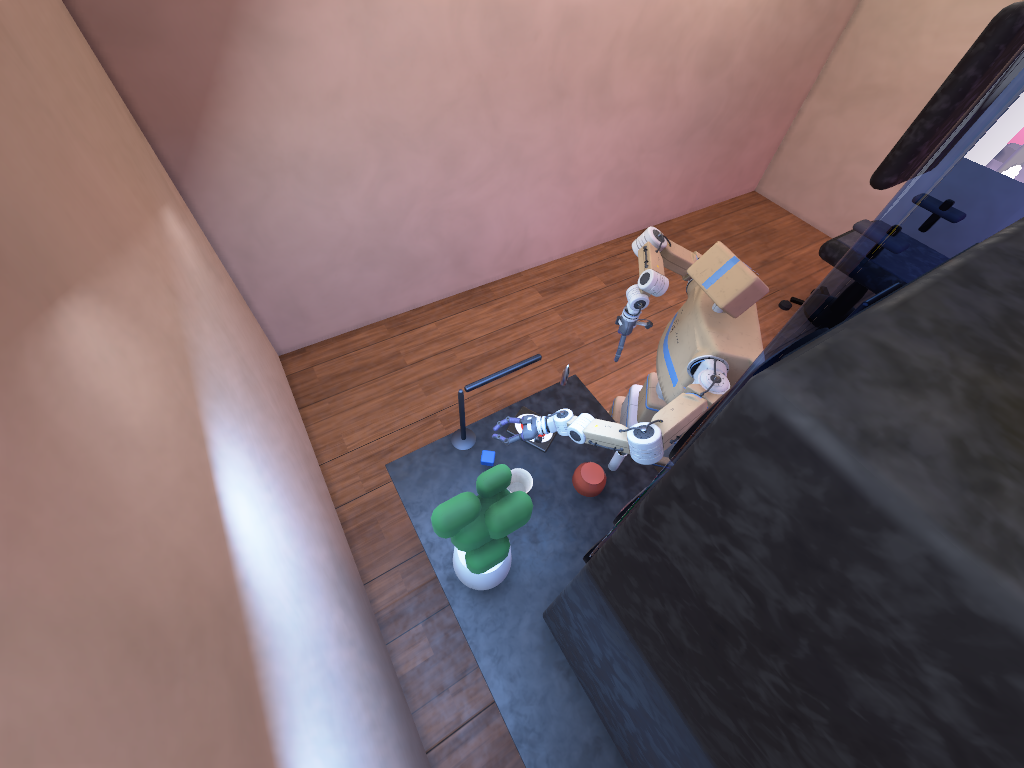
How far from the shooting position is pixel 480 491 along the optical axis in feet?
3.15

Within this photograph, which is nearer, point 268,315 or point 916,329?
point 916,329

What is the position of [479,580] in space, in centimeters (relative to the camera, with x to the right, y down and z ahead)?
(-9.5, 57.5, 121.2)

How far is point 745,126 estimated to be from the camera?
3539 millimetres

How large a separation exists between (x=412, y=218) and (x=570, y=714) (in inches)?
96.91

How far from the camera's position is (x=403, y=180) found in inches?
90.56

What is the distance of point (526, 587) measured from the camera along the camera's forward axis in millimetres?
1315

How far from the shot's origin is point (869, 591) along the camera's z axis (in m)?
0.27

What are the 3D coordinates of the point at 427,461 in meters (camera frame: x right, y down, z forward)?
(-0.315, 0.289, 1.546)

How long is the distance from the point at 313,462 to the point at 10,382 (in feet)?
6.05

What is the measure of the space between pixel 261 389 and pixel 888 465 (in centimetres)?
186.1

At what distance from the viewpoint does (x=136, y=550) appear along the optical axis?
1.593 feet

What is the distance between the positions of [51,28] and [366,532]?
200.7 centimetres

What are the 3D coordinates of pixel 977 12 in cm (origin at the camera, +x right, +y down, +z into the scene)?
(306.5, -244.6, 273.0)

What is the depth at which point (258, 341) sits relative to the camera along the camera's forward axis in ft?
7.02

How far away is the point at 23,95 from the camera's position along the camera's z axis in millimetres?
732

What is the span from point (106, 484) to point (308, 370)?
2.33 meters

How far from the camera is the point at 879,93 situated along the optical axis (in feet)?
10.76

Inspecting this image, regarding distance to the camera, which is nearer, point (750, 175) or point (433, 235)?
point (433, 235)

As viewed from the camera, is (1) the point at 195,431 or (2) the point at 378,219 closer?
(1) the point at 195,431

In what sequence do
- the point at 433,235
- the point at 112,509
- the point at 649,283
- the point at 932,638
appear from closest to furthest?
the point at 932,638
the point at 112,509
the point at 649,283
the point at 433,235

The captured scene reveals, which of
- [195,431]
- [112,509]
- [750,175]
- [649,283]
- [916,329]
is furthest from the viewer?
[750,175]

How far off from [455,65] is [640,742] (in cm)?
263.8
